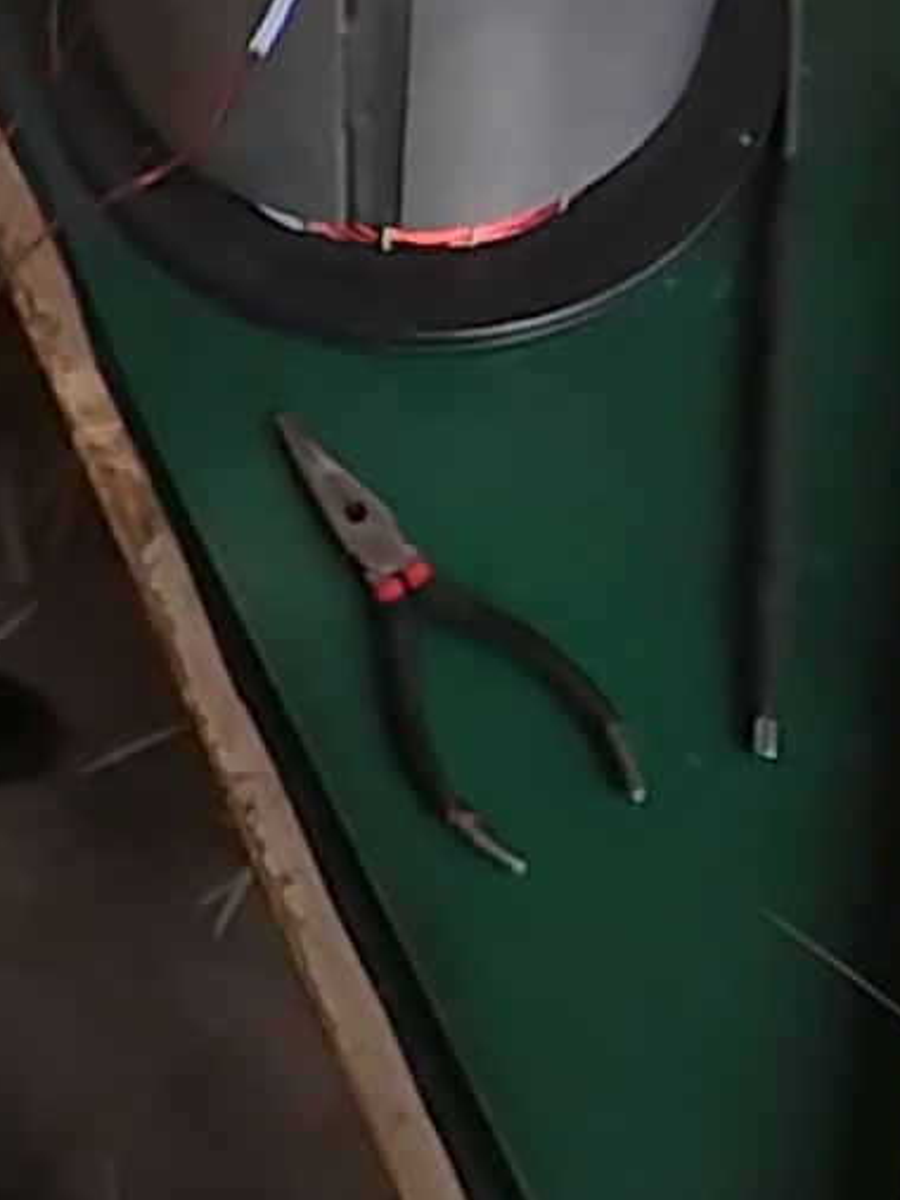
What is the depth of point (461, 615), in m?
0.39
